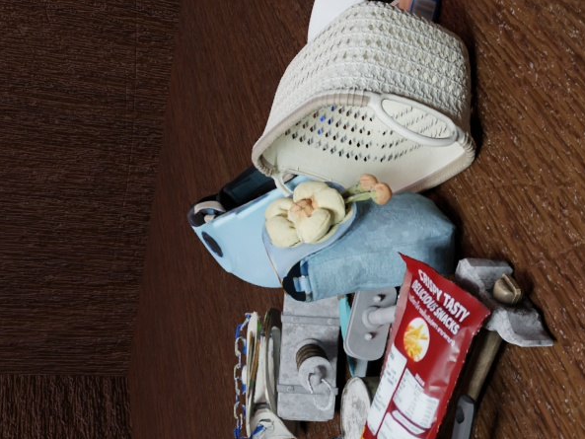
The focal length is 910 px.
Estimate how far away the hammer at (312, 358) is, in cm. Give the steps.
Edge pixels: (313, 301), (307, 421)
Real size across the view ≈ 14.6 cm
Size in the image = sqrt((313 - 307)^2 + (421 - 301)^2) = 120 px
Depth = focal length * real size / size in the image = 910 * 14.6 / 120 = 110.7 cm
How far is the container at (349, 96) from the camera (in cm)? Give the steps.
Edge pixels: (252, 148), (475, 148)
Real size across the view ≈ 22.9 cm
Size in the image = 475 - 252 = 223 px
Depth = focal length * real size / size in the image = 910 * 22.9 / 223 = 93.4 cm
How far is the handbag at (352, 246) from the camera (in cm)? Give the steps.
Edge pixels: (274, 268), (455, 226)
Real size across the view ≈ 18.6 cm
Size in the image = sqrt((455 - 274)^2 + (268 - 226)^2) = 186 px
Depth = focal length * real size / size in the image = 910 * 18.6 / 186 = 91.0 cm
